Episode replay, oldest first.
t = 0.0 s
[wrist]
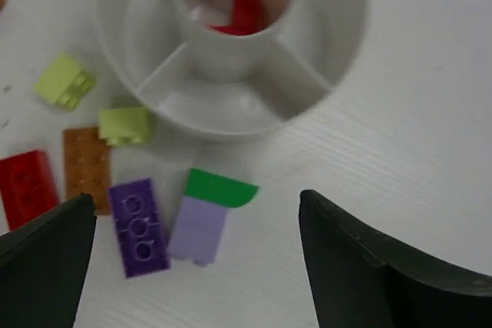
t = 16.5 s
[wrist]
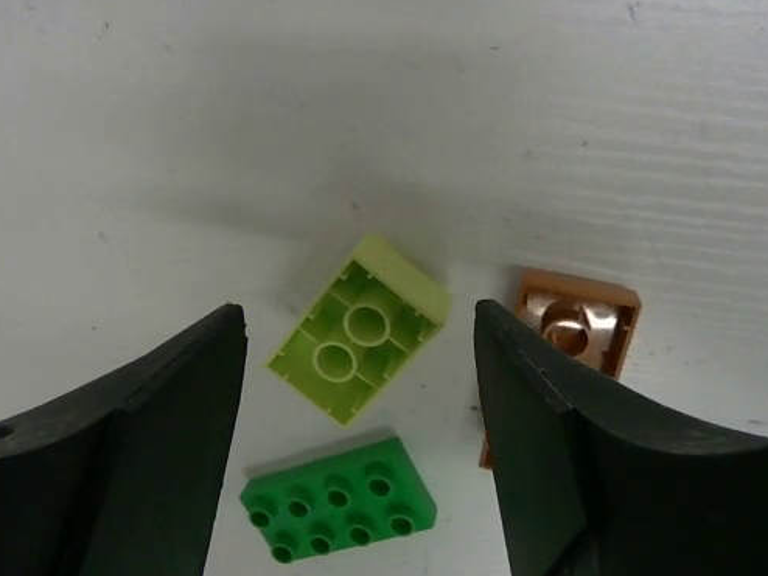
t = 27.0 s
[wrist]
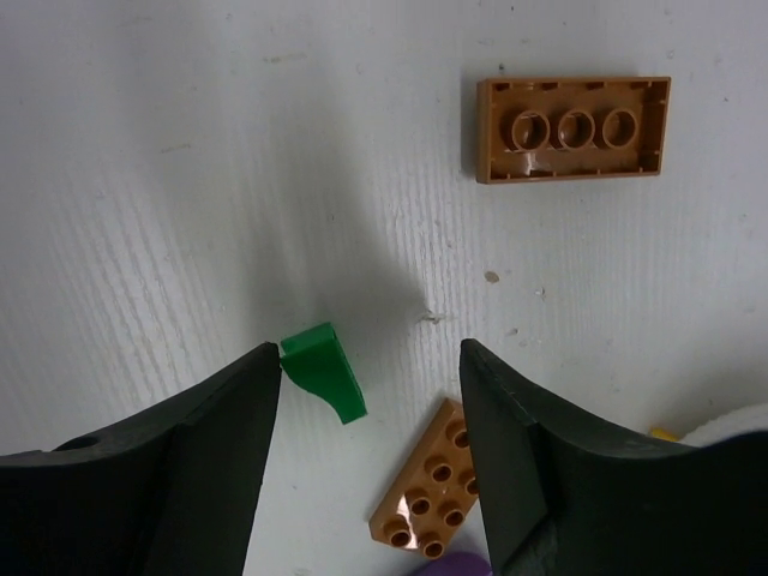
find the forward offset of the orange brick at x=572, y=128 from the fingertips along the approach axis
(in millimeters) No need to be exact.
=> 60
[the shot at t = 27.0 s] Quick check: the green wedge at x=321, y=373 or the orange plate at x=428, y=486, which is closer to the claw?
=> green wedge
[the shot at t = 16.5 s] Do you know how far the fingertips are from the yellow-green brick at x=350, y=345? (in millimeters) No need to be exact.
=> 28
